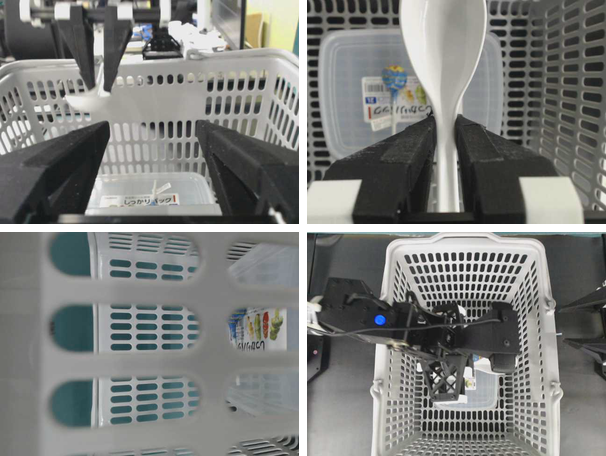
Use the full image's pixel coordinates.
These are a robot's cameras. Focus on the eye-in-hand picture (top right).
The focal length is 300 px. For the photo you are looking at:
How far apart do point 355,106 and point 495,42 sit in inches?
7.17

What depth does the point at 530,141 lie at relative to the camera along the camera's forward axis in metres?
0.453

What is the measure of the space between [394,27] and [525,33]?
186mm

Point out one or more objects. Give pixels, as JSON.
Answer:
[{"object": "spoon", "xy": [443, 51]}]

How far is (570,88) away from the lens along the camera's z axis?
36.1 cm

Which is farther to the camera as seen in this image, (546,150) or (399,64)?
(546,150)

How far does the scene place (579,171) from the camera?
0.345 meters

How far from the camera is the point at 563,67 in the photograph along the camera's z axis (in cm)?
37.5

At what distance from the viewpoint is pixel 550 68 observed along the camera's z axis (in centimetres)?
40.6

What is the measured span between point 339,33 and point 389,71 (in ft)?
0.249

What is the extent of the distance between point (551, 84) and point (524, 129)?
0.082 meters

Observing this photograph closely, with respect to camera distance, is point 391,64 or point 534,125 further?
point 534,125

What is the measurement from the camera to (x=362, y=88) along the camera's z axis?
0.351m

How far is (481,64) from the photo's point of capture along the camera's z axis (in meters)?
0.355

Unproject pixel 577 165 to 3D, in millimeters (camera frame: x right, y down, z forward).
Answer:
(151, 66, 354)

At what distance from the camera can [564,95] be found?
382mm

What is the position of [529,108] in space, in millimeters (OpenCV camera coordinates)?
(115, -2, 439)
